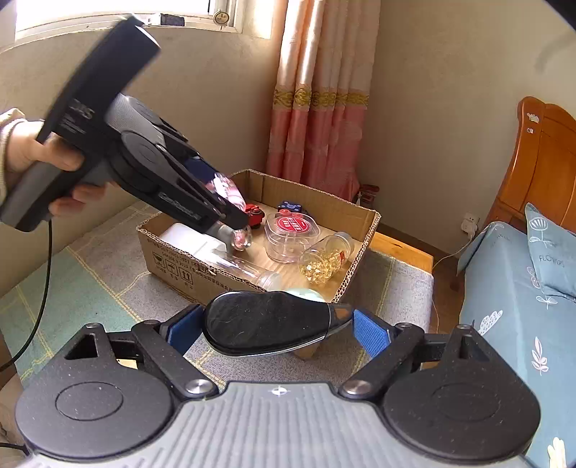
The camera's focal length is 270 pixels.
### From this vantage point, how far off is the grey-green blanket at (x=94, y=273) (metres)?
roughly 0.335 metres

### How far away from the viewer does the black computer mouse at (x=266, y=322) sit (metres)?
roughly 0.127 metres

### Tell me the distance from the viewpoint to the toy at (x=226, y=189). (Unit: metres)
roughly 0.238 metres

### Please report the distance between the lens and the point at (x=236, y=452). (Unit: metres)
roughly 0.037 metres

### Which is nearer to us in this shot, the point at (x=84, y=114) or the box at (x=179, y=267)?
the point at (x=84, y=114)

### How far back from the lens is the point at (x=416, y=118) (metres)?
roughly 1.064 metres

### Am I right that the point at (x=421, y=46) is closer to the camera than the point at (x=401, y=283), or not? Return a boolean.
false

